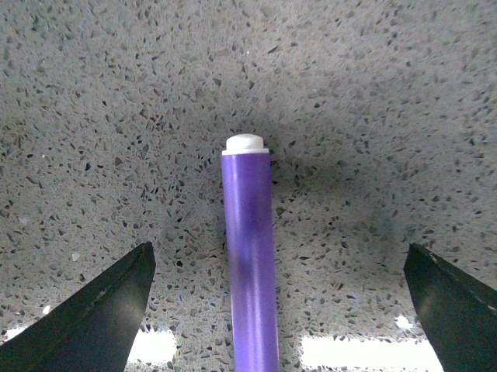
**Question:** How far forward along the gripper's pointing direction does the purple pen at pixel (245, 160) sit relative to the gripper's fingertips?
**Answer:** 0.9 centimetres

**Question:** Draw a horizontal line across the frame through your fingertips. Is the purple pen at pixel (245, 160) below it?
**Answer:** no

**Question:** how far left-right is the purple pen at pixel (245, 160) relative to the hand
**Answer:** 1.0 centimetres left

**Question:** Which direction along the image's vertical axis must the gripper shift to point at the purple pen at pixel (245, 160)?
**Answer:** up

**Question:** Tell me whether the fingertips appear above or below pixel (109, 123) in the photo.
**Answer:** below

